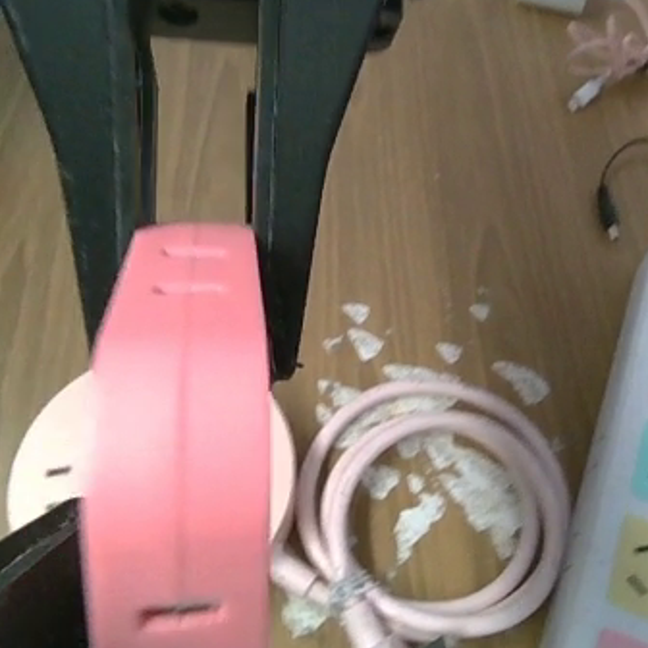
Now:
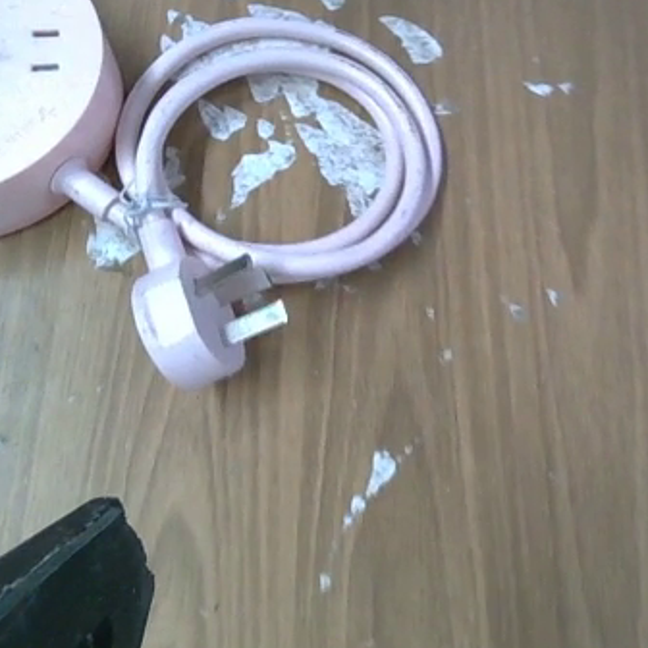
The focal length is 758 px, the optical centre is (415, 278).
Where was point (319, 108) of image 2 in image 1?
[456, 458]
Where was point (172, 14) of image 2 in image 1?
[323, 383]
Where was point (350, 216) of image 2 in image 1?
[499, 559]
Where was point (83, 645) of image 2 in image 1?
on the gripper
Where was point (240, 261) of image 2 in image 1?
[439, 641]
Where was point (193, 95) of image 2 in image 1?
[362, 471]
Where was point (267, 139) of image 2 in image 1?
[418, 493]
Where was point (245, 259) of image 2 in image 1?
[443, 638]
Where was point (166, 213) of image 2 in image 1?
[363, 595]
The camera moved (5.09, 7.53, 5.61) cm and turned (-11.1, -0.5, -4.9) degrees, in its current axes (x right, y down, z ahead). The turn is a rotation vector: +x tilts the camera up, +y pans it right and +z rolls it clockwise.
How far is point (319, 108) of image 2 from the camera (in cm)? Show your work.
Match in image 1: (456, 458)
Lens distortion: small
Corrected for the turn = (456, 458) rotated by (11.1, 0.5, 4.9) degrees = (453, 311)
Disparity in y = 311 − 108 = 203 px
Pixels from centre = 311 − 278 = 33 px
Depth = (focal length × move down − pixels from centre × move ahead) / disparity = (758 × 7.53 − 33 × 5.61) / 203 = (5707.74 − 185.13) / 203 = 5522.61 / 203 = 27.2 cm
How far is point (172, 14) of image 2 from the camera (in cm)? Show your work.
Match in image 1: (323, 383)
Lens distortion: small
Corrected for the turn = (323, 383) rotated by (11.1, 0.5, 4.9) degrees = (328, 228)
Disparity in y = 228 − 14 = 214 px
Pixels from centre = 228 − 278 = -50 px
Depth = (focal length × move down − pixels from centre × move ahead) / disparity = (758 × 7.53 − (-50) × 5.61) / 214 = (5707.74 − (-280.5)) / 214 = 5988.24 / 214 = 28.0 cm
